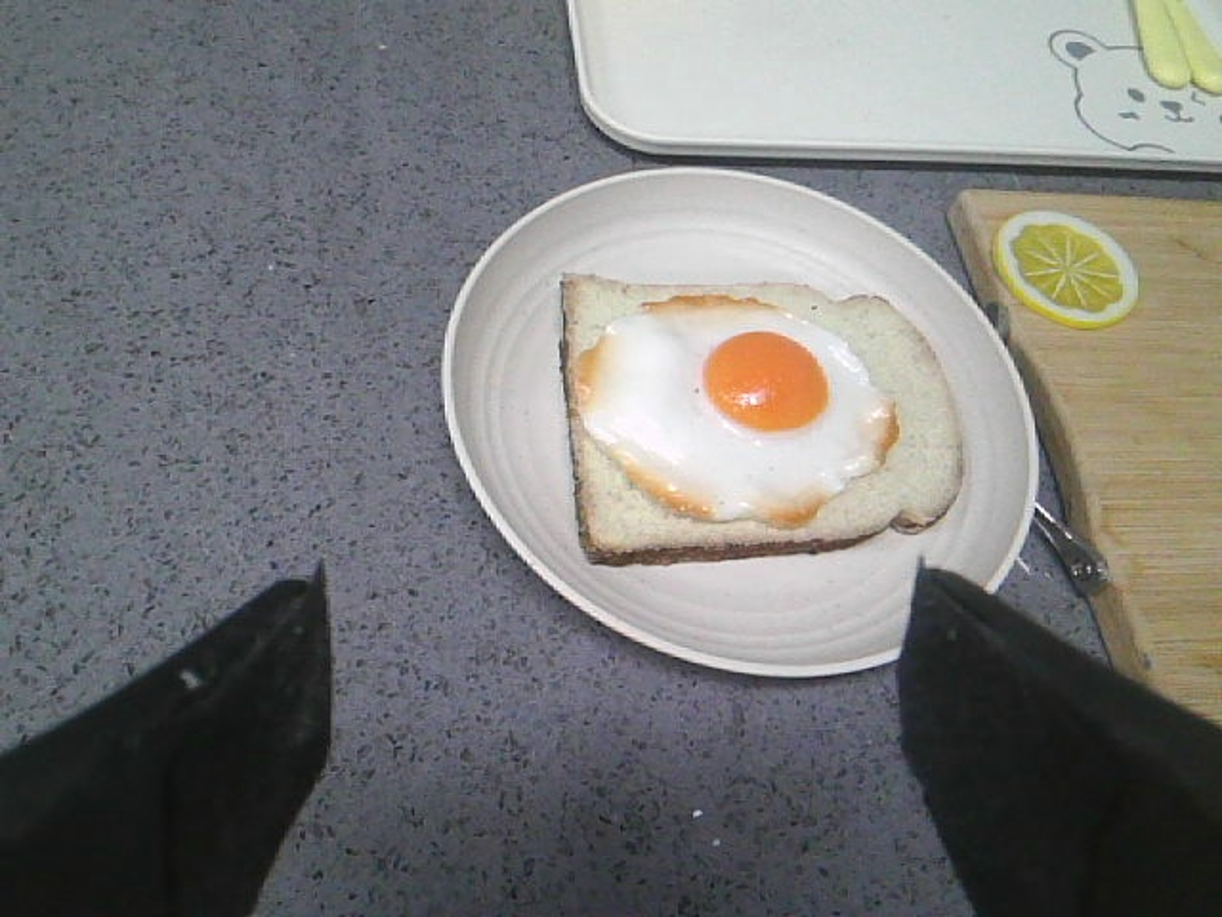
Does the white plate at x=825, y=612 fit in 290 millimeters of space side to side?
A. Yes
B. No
A.
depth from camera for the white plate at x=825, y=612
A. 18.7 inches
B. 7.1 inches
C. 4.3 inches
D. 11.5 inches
D.
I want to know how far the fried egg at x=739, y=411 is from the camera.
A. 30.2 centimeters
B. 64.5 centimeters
A.
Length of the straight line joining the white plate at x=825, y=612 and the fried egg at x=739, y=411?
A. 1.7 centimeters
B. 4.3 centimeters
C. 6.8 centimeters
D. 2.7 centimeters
C.
